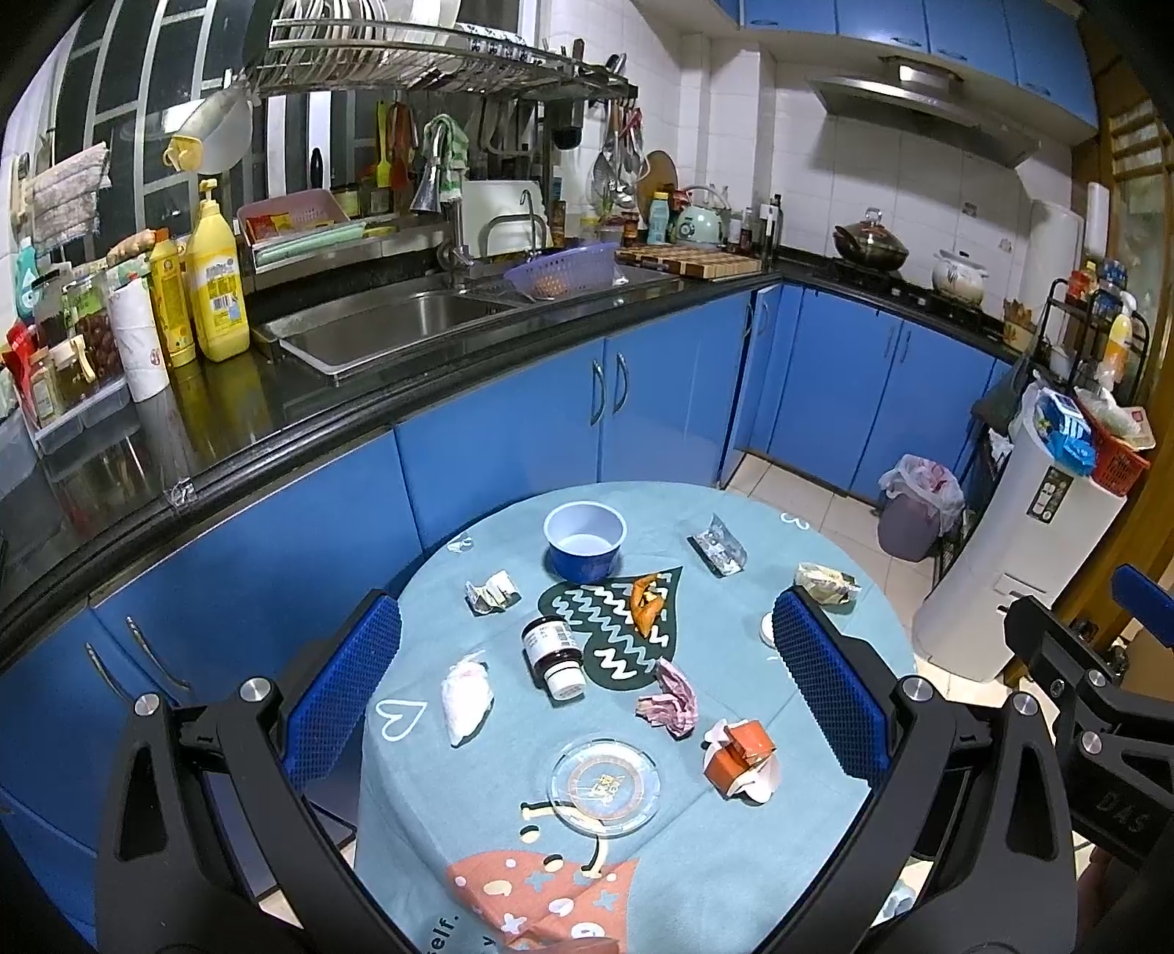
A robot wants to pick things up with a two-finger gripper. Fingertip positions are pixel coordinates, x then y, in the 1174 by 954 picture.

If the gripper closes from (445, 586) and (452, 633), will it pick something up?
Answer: No

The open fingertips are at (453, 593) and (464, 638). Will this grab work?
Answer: No

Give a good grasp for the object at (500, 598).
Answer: [[484, 582], [503, 618]]

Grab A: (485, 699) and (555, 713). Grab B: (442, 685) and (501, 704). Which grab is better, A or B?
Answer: B

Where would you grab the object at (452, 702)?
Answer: [[433, 698], [499, 716]]

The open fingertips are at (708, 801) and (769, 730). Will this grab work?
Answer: Yes

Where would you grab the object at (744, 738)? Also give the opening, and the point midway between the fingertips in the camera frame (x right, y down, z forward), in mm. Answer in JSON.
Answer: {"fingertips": [[704, 795], [771, 732]], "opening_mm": 81, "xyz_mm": [122, 231, 288]}

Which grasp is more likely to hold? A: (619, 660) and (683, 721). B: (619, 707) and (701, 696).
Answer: B

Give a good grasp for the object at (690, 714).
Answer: [[627, 701], [701, 710]]

